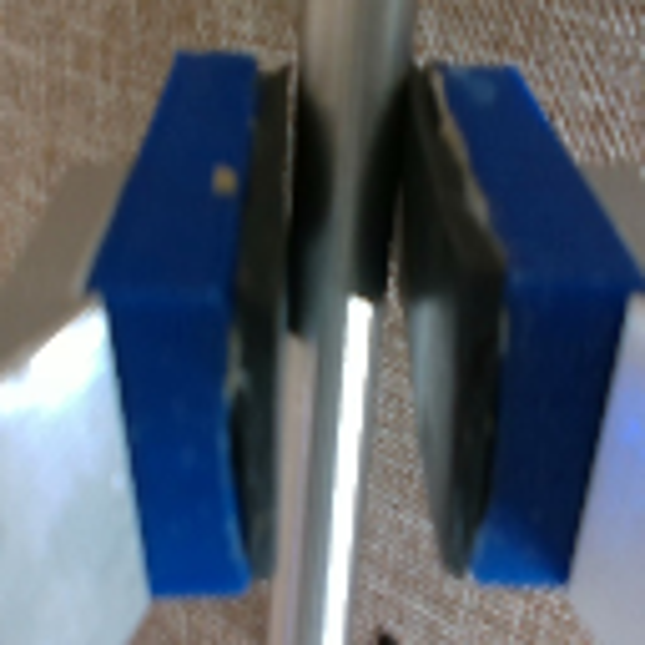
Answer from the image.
**Question:** Guess how far the point at (22, 27) is from the lens. Report lengths in centimetres.
**Answer:** About 48 cm from the camera.

**Question:** Can you tell how far the point at (47, 123) is from the camera? Report lengths in centimetres.
**Answer:** Roughly 49 cm.

**Question:** How far does the point at (22, 103) lie from the point of view of this shot? Report lengths in centimetres.
**Answer:** It's roughly 49 cm from the lens.

**Question:** From the camera, how far is the point at (32, 163)? Report lengths in centimetres.
**Answer:** 50 cm, roughly.

**Question:** Please verify whether the lens is less than 100 cm from the point at (103, 128). Yes or no?
**Answer:** Yes.

**Question:** Guess how far the point at (42, 27) is from the lens. Report lengths in centimetres.
**Answer:** The camera is 48 cm from the point at (42, 27).

**Question:** Estimate the real-world distance between the point at (47, 123) and the point at (52, 62). Report lengths in centimetres.
**Answer:** Around 3 cm.

